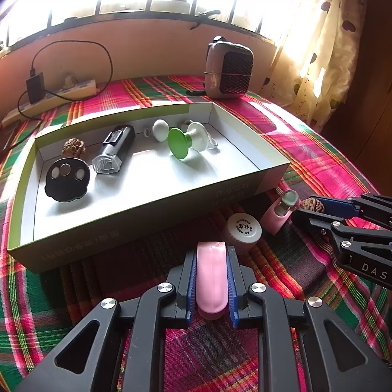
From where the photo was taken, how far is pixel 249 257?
13.2cm

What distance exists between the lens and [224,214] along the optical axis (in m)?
0.155

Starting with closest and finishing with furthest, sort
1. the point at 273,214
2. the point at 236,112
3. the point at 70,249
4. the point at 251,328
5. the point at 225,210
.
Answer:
the point at 251,328 → the point at 70,249 → the point at 273,214 → the point at 225,210 → the point at 236,112

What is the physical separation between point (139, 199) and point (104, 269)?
2.58 inches

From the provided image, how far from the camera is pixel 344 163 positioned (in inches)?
11.10

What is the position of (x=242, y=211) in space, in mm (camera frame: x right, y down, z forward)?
(41, 13, 161)

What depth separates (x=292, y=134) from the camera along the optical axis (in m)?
0.305

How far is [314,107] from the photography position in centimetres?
62.8

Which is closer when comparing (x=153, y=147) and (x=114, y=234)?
(x=114, y=234)

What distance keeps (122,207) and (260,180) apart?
11.9 centimetres

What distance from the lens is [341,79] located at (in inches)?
20.27

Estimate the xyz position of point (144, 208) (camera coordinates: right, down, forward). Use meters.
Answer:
(-0.031, 0.007, 0.107)

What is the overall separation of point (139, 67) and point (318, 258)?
59.7 cm

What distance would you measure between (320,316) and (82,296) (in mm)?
134

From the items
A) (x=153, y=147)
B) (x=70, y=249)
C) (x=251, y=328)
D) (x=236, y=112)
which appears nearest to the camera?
(x=251, y=328)

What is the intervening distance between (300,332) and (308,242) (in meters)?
0.113

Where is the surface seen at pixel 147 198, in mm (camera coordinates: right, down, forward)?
(-42, 2, 155)

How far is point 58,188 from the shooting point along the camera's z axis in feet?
0.421

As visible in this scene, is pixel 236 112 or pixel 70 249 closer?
pixel 70 249

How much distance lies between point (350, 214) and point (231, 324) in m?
0.151

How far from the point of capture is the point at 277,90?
0.655m

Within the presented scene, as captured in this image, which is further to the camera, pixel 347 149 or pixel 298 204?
pixel 347 149

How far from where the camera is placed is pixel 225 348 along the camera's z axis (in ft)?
0.279
